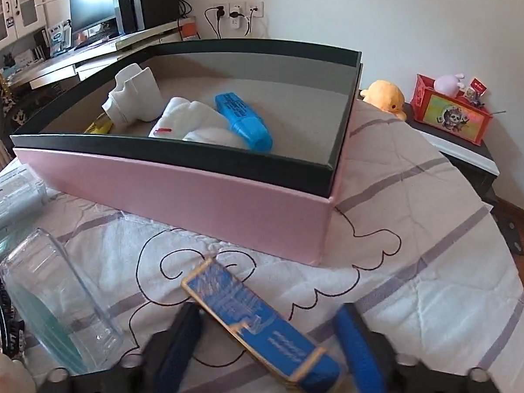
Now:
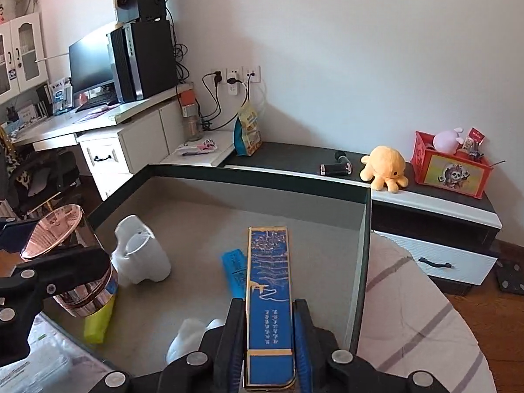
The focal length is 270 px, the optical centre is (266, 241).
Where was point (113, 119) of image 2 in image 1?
[113, 45]
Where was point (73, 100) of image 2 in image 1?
[72, 41]
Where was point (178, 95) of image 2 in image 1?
[179, 27]
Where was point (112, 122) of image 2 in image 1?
[113, 48]
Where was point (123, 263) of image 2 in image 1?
[119, 97]
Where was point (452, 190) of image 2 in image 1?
[451, 132]
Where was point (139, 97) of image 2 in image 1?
[140, 28]
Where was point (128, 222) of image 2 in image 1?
[128, 69]
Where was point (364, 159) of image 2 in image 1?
[363, 92]
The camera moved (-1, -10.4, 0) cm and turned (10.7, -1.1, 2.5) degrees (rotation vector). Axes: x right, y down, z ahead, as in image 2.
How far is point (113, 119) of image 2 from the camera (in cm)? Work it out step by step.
Same point in image 1: (113, 45)
Lens distortion: too large to triangulate
Depth by eye ≈ 80.6 cm
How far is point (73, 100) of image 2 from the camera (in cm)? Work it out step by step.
Same point in image 1: (72, 41)
Lens distortion: too large to triangulate
Depth by eye ≈ 137.4 cm
